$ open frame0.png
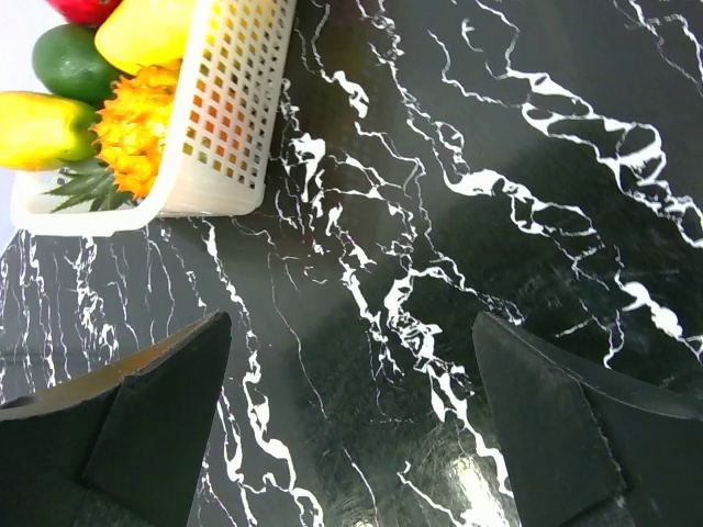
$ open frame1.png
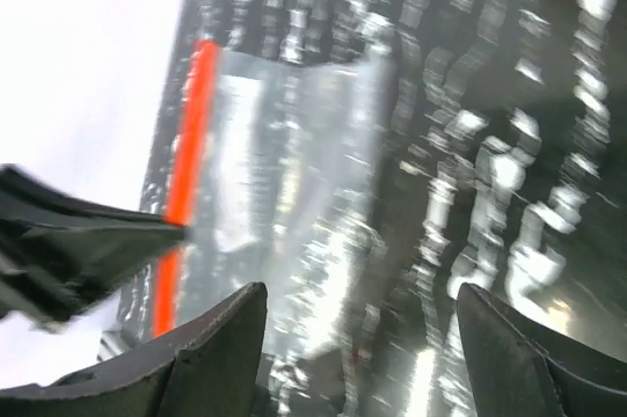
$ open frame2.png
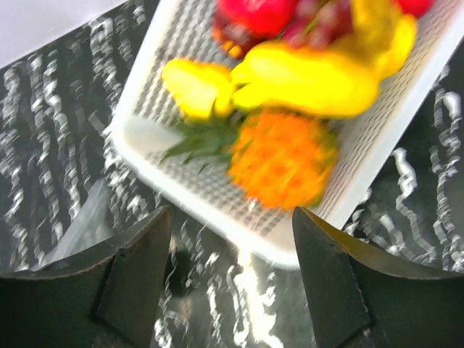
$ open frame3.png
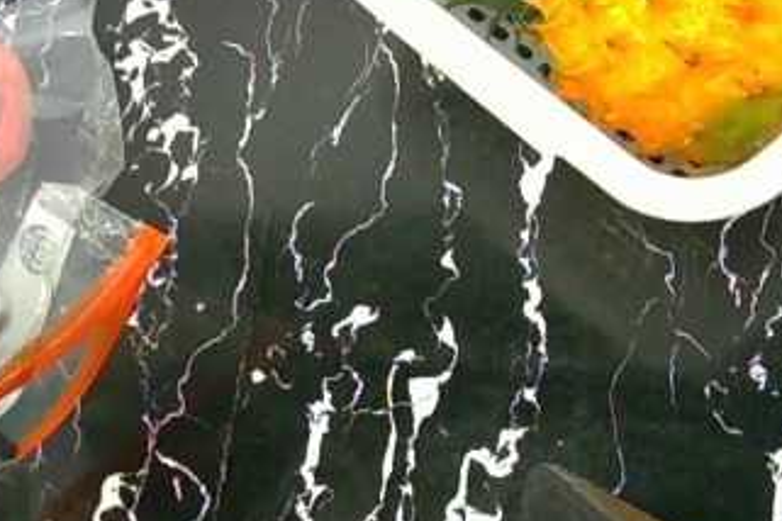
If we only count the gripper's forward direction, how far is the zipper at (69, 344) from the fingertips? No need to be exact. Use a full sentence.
To be level with the zipper at (69, 344), the gripper must still advance 0.19 m.
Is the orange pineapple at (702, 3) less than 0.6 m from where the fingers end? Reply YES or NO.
YES.
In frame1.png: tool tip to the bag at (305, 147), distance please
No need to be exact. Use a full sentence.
From the fingertips, the distance to the bag at (305, 147) comes to 0.30 m.
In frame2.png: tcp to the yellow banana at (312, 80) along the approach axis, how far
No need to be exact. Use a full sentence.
Counting only the direction the gripper points, the yellow banana at (312, 80) is ahead of the jaw tips by 0.13 m.
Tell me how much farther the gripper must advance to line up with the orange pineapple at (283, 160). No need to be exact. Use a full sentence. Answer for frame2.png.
The orange pineapple at (283, 160) lies ahead of the gripper tips, along the gripper axis, by 0.09 m.
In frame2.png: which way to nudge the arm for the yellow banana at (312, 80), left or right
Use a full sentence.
Horizontally, the yellow banana at (312, 80) is offset from the gripper to the right.
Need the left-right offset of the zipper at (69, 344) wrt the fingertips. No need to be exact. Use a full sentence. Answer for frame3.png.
Centering the tool tip on the zipper at (69, 344) calls for a sideways translation of 0.09 m to the left.
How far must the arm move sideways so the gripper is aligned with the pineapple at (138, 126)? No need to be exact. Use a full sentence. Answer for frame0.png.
For the fingers to line up with the pineapple at (138, 126), the hand should shift 0.14 m to the left.
